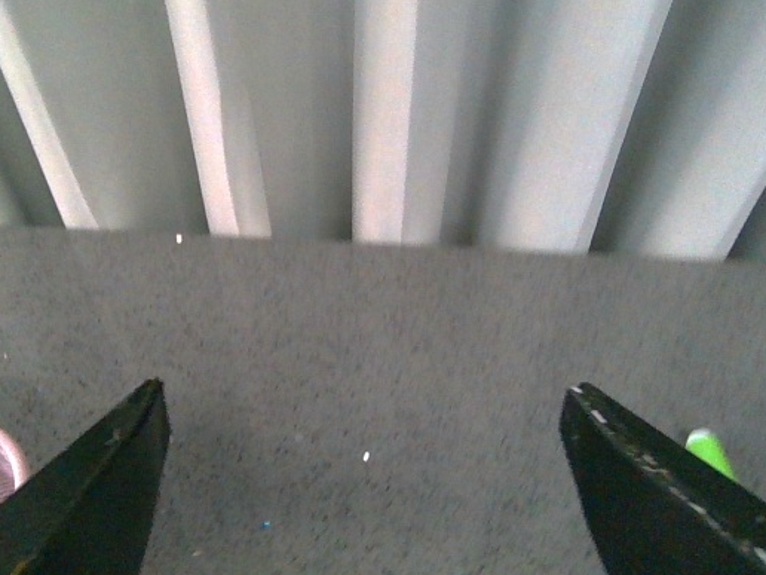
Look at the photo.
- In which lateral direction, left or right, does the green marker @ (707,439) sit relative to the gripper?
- Right
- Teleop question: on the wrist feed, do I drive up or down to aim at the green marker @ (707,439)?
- Down
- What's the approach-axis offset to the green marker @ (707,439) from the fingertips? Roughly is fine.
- About 19 centimetres
